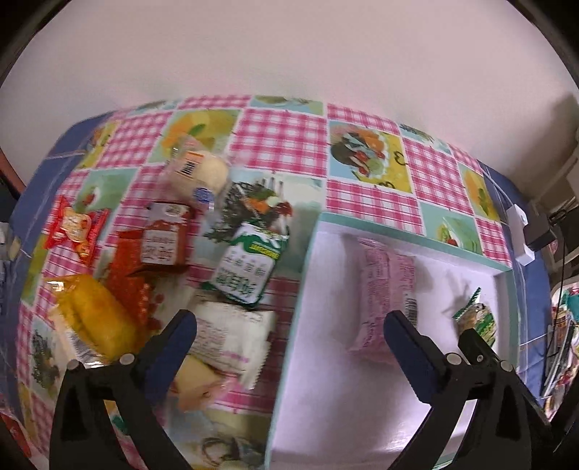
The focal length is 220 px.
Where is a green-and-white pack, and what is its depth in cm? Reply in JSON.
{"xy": [250, 269], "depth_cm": 17.0}
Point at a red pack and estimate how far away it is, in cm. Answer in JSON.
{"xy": [163, 242], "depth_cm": 16.9}
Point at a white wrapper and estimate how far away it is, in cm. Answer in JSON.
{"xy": [232, 338], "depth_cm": 15.1}
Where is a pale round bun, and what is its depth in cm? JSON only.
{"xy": [201, 172], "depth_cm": 18.3}
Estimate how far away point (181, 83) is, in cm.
28.1
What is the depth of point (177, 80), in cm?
27.6
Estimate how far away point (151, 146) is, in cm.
25.4
